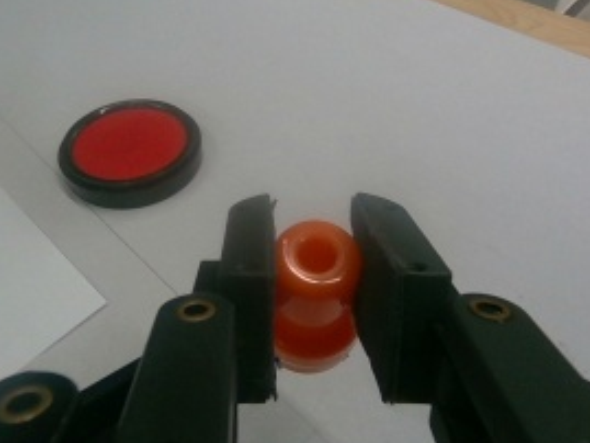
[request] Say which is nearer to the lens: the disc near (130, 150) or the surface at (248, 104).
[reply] the disc near (130, 150)
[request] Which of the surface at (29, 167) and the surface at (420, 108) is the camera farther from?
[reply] the surface at (420, 108)
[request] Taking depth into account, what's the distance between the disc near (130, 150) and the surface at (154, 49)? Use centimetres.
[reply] about 11.8 cm
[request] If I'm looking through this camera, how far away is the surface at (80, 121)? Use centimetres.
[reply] about 23.7 cm
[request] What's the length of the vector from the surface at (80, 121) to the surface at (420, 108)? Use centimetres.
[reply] about 18.6 cm
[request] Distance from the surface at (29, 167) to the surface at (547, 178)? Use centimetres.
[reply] about 25.8 cm
